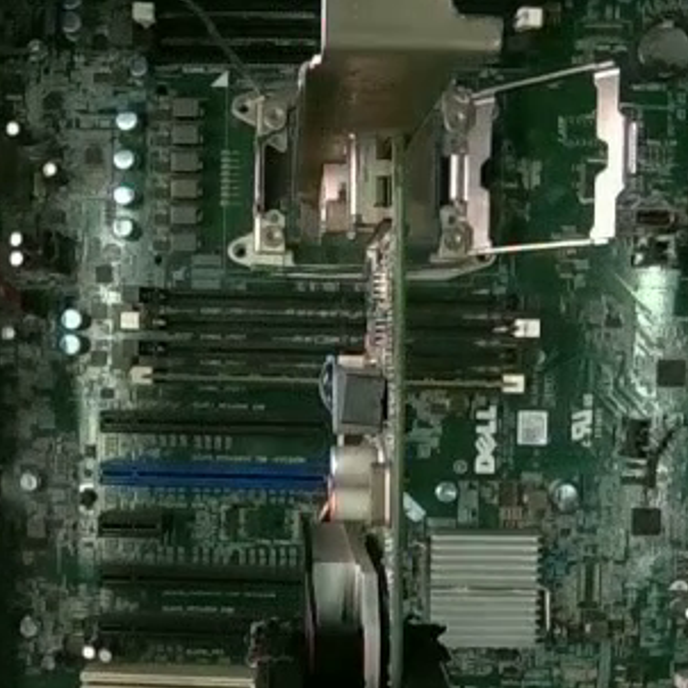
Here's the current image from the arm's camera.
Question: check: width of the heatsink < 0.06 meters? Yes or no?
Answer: yes

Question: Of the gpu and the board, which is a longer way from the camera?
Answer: board

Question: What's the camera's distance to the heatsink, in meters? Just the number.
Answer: 0.347

